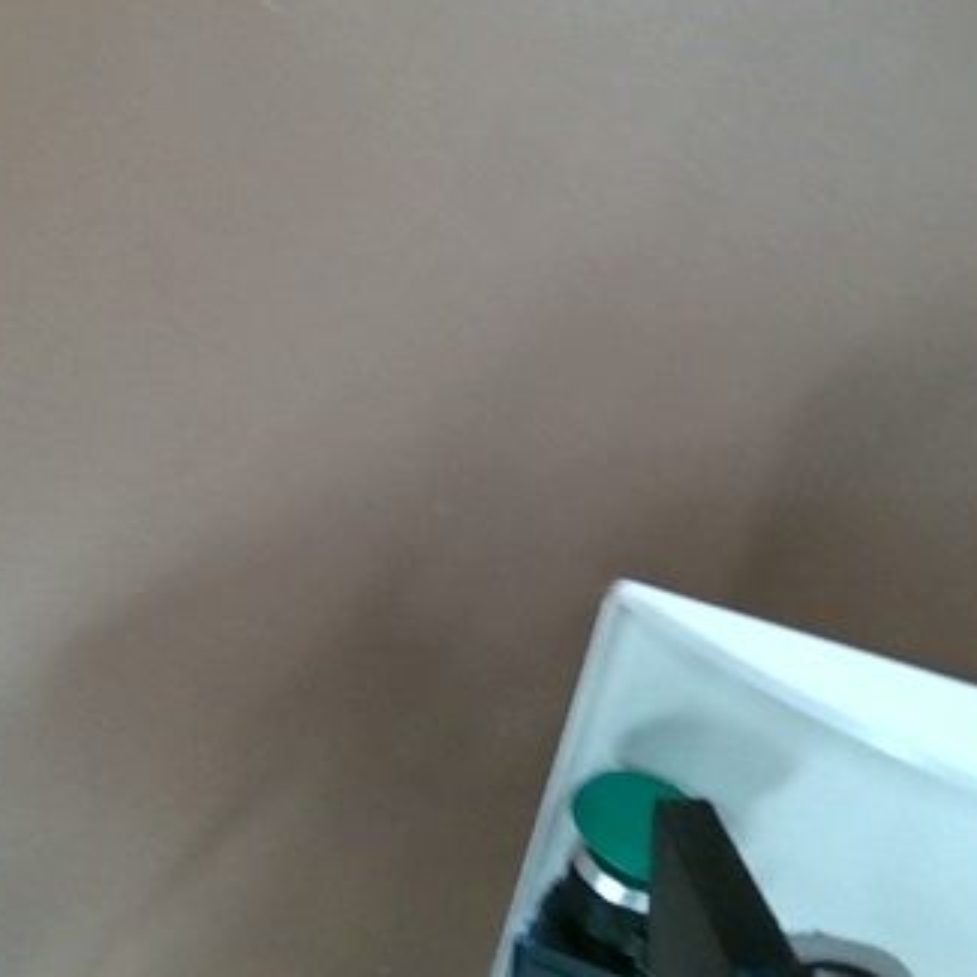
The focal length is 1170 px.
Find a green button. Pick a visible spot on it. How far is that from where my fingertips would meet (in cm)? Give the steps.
Where the fingertips would meet: pixel (321, 828), depth ≈ 16.4 cm
Green button: pixel (614, 807), depth ≈ 28.5 cm
Ahead = object depth - fingertip depth = 28.5 - 16.4 = 12.1 cm
Right of the fingertips ≈ 6.4 cm
Down from the fingertips ≈ 3.9 cm
Total distance = √(ahead² + right² + down²) = √(12.1² + 6.4² + 3.9²) = 14.2 cm
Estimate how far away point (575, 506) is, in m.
0.369
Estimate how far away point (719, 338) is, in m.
0.349
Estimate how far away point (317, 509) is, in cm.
38.8
